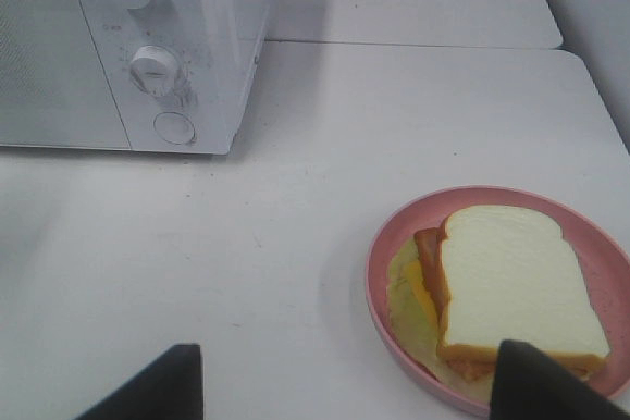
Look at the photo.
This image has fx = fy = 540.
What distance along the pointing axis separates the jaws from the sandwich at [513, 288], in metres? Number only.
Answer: 0.240
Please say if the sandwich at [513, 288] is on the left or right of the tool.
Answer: right
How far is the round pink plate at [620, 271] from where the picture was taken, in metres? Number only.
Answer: 0.424
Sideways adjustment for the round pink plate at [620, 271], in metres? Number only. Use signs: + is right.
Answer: 0.217
